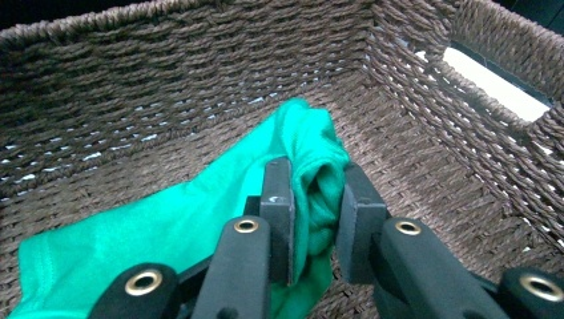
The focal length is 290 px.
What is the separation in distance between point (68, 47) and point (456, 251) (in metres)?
0.290

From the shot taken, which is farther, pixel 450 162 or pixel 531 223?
pixel 450 162

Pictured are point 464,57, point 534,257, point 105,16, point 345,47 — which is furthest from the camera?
point 345,47

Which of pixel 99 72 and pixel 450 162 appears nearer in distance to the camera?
pixel 99 72

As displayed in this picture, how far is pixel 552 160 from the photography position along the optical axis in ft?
0.588

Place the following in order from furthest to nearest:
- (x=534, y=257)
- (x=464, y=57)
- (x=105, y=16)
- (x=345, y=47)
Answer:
(x=345, y=47)
(x=464, y=57)
(x=534, y=257)
(x=105, y=16)

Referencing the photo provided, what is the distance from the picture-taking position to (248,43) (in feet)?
0.770

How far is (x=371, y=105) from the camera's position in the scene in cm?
29.4

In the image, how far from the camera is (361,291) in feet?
0.620

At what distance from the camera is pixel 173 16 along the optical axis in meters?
0.194

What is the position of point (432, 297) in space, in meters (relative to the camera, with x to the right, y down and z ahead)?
(0.025, 0.022, 0.047)

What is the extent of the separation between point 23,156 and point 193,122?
0.129 metres

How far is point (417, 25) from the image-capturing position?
231 mm

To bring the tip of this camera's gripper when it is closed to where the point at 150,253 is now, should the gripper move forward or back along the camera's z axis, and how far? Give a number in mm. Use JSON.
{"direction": "forward", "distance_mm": 74}

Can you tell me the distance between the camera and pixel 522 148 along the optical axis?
0.635 ft

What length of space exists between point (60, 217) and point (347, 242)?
0.786 feet

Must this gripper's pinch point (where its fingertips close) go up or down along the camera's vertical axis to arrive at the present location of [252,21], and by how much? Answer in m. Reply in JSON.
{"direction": "up", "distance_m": 0.113}

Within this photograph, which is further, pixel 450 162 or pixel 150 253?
pixel 450 162

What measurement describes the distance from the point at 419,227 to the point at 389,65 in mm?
246

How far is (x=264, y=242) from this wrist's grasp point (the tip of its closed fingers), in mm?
55

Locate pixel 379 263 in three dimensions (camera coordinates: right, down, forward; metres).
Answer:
(0.023, 0.024, 0.067)

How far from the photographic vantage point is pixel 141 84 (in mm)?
219

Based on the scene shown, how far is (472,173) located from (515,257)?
0.227 feet

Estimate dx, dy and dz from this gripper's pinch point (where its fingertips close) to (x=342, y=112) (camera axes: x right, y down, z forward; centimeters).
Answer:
(5.2, -5.3, 17.6)

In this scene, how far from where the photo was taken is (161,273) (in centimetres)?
5.7

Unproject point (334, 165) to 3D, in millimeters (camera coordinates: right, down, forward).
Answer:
(15, 2, 82)

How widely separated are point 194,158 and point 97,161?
83mm
